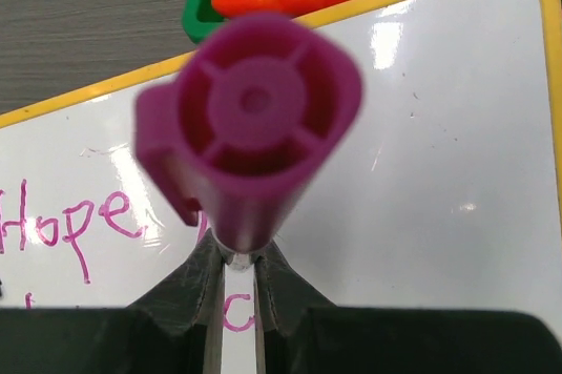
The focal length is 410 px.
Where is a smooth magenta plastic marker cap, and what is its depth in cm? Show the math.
Position in the image: (235, 136)
Edge pixels: (177, 76), (315, 172)
Size in the image = sqrt((315 - 177)^2 + (172 - 76)^2) = 168 px
Physical size: about 2.2 cm
Depth = focal length * physical size / size in the image = 410 * 2.2 / 168 = 5.4 cm
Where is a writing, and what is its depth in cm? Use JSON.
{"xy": [79, 214], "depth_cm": 19.6}
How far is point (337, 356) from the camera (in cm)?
3.3
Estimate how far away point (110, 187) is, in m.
0.188
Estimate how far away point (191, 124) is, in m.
0.055
